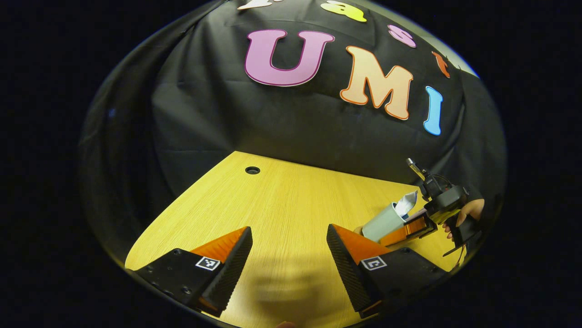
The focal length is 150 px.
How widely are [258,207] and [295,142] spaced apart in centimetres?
32.9

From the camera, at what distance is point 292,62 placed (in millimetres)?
375

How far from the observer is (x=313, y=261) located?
0.240 metres

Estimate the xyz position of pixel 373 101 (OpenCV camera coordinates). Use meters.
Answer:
(0.317, -0.284, 0.437)

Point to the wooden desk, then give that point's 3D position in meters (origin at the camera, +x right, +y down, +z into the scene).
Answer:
(282, 200), at (-0.023, 0.110, 0.414)

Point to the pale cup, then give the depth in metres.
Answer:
[382,222], 0.257 metres

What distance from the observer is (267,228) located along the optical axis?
1.015 ft

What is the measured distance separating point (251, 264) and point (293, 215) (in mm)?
185

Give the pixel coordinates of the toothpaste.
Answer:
(405, 202)

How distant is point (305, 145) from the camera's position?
578mm

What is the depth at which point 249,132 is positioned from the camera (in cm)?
55.1

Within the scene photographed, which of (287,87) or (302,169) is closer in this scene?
(287,87)

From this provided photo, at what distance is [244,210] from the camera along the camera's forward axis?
344mm

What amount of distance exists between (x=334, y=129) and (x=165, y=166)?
0.901m

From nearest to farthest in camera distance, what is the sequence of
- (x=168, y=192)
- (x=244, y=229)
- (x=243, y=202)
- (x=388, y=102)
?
(x=244, y=229)
(x=243, y=202)
(x=388, y=102)
(x=168, y=192)

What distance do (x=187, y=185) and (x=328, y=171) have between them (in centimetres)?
78.7

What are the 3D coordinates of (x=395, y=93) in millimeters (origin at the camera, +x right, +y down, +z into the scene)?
(431, -342, 402)

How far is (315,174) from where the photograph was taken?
23.14 inches

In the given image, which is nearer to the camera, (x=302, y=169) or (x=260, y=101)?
(x=260, y=101)

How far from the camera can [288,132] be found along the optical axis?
0.547 m
